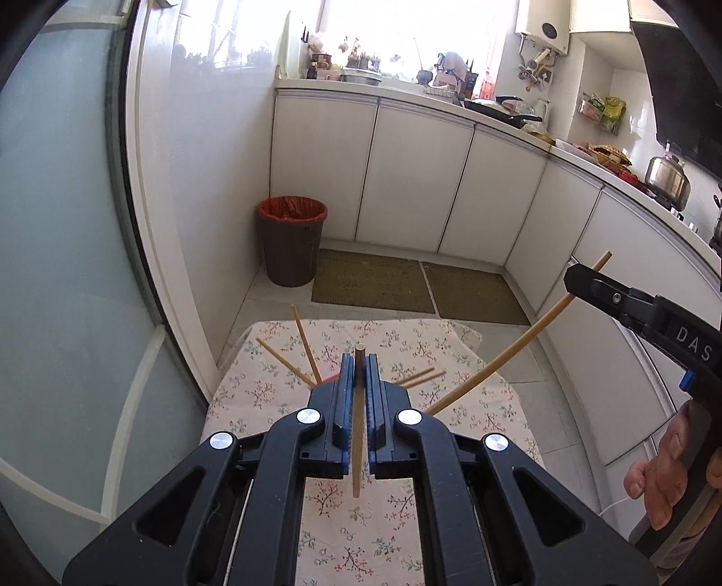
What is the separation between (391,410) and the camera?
8.6 centimetres

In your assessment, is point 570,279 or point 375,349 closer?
point 570,279

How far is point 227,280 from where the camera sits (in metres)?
0.799

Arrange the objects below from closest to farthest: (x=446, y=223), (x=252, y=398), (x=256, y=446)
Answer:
1. (x=256, y=446)
2. (x=252, y=398)
3. (x=446, y=223)

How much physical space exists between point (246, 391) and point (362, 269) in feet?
2.872

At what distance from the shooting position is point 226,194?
680mm

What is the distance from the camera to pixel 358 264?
50.14 inches

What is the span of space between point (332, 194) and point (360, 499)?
1080 mm

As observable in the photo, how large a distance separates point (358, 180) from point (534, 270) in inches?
34.71

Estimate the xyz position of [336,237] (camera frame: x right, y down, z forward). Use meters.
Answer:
(-0.114, -0.265, 1.263)

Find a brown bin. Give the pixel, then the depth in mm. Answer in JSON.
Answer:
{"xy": [292, 241], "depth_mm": 948}

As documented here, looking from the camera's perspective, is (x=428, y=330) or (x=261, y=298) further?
(x=261, y=298)

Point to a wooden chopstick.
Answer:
(358,433)

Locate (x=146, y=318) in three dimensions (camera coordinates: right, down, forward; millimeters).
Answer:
(-266, 29, 270)

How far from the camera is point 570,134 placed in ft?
3.411

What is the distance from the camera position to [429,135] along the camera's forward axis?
95.4 cm

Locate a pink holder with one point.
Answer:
(332, 377)

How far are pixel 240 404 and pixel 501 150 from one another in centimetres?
126.8

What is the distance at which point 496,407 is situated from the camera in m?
0.494

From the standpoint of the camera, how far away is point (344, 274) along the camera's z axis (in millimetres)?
1203

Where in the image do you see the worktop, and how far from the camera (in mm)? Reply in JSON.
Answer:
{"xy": [420, 356], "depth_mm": 570}
